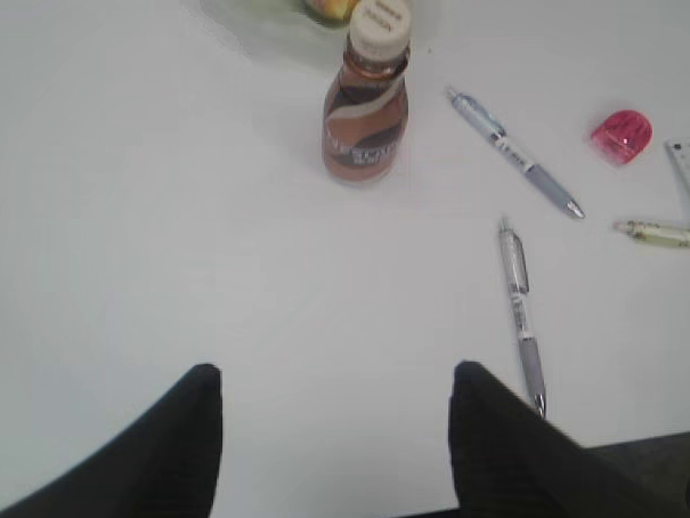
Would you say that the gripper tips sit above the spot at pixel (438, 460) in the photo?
yes
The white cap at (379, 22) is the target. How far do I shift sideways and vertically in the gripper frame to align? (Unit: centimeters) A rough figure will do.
2 centimeters to the right, 8 centimeters up
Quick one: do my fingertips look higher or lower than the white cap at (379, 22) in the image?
lower
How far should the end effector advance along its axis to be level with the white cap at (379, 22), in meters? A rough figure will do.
0.21 meters
